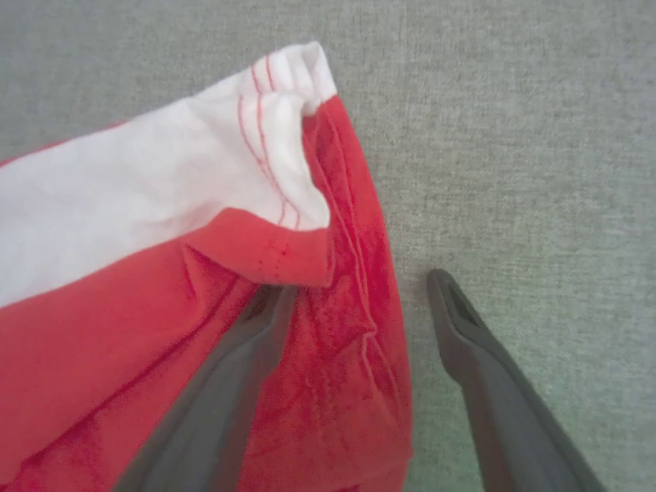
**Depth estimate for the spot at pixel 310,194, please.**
~85 millimetres

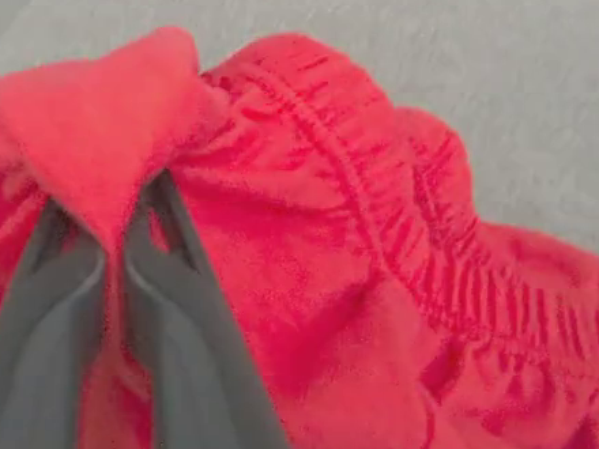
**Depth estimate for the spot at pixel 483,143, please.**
~286 millimetres

